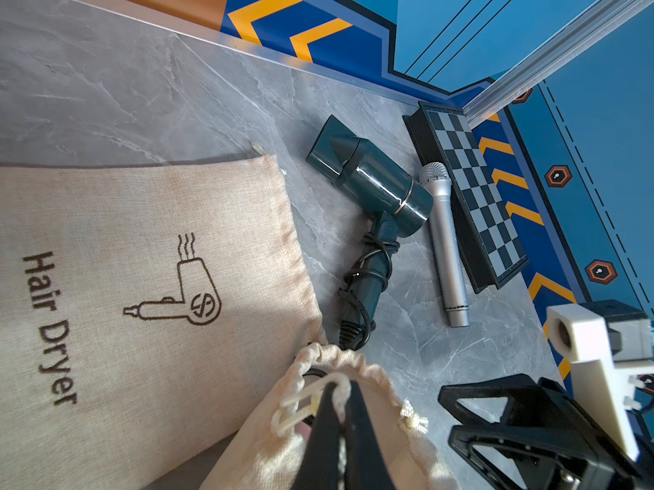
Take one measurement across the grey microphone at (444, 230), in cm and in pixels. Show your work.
Actual size ≈ 23.1 cm
Edges: (431, 162), (464, 326)
Apparent size = √((464 - 431)² + (326 - 162)²) = 167 px
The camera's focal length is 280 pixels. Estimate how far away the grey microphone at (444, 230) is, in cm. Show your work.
Depth = focal length · actual size / apparent size = 280 · 23.1 / 167 = 38.7 cm
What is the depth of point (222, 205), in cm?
24.4
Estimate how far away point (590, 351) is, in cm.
17.9
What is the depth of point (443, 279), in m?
0.396
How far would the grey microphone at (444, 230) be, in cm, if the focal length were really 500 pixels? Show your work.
Depth = focal length · actual size / apparent size = 500 · 23.1 / 167 = 69.2 cm
